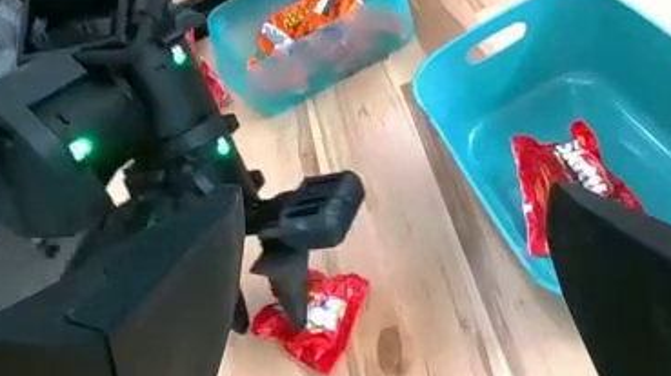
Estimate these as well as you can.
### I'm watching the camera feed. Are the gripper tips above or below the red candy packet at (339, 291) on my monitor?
Above

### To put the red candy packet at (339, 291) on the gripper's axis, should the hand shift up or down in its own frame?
Down

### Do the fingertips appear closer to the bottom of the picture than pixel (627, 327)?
No

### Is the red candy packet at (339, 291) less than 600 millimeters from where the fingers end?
Yes

